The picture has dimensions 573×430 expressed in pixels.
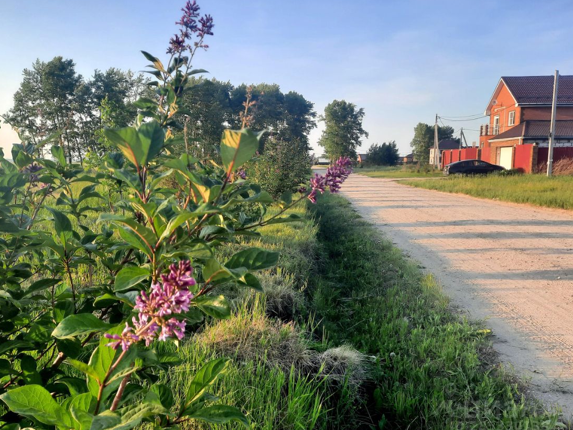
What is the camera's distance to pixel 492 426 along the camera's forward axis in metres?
2.81

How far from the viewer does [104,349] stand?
0.95m

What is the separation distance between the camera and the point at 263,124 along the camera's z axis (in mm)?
46643

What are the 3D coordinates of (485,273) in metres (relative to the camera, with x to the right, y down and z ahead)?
(2.84, 0.84, 6.29)

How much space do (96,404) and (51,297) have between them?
3.10ft

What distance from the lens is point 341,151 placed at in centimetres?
5715

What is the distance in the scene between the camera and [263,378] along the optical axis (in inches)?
112

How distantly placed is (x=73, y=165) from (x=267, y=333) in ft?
6.46

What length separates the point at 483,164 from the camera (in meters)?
28.0

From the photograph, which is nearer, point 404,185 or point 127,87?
point 404,185

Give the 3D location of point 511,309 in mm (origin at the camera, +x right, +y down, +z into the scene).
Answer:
(2488, 1049, 4882)

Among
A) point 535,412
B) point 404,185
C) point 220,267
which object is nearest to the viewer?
point 220,267

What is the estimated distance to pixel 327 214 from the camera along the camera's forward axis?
12.6 meters

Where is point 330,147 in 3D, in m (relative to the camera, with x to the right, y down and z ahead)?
(5.97, -9.25, 60.62)

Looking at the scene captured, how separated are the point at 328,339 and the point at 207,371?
3.03 metres

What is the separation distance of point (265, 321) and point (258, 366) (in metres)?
0.72

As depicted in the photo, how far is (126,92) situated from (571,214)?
32.9m

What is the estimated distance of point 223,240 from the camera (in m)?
1.30

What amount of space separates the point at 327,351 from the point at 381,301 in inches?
74.1

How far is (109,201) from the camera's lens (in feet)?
8.99

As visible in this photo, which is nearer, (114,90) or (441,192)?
(441,192)

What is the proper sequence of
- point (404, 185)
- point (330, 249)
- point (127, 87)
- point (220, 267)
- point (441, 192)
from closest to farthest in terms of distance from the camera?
point (220, 267)
point (330, 249)
point (441, 192)
point (404, 185)
point (127, 87)
